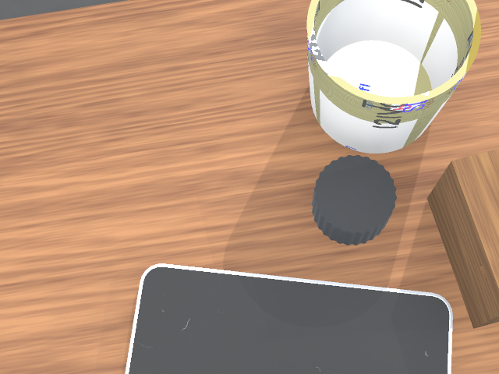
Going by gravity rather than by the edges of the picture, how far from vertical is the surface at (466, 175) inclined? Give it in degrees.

90 degrees

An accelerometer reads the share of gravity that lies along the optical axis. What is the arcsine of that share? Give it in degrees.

72 degrees

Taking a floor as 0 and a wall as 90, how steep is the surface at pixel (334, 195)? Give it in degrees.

0 degrees

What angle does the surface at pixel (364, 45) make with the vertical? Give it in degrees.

89 degrees

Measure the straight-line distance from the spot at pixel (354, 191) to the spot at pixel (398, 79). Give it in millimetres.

77 mm

